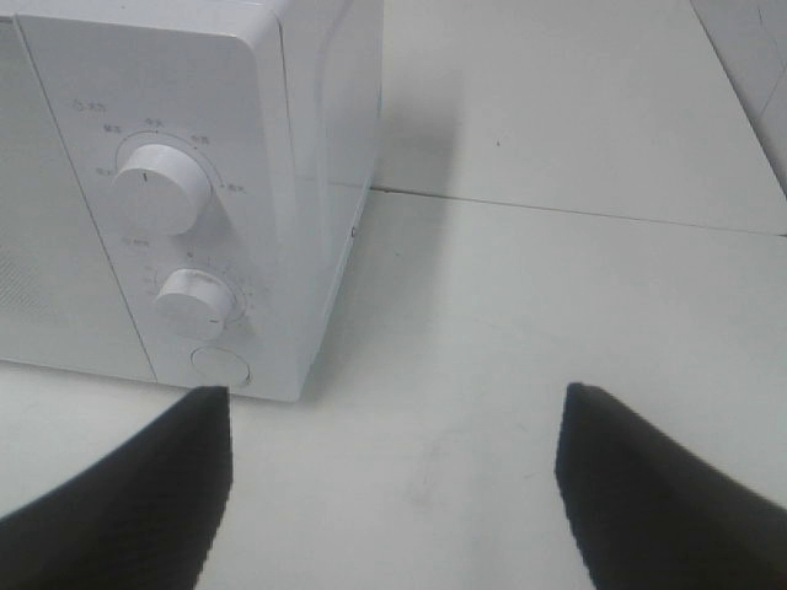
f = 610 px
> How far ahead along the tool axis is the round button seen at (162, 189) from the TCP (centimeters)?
16.2 centimetres
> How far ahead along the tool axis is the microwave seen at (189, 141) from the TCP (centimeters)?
17.1 centimetres
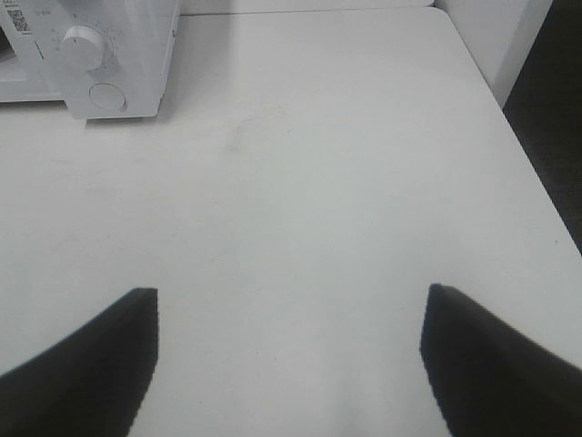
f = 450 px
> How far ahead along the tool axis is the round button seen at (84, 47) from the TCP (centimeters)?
34.6 centimetres
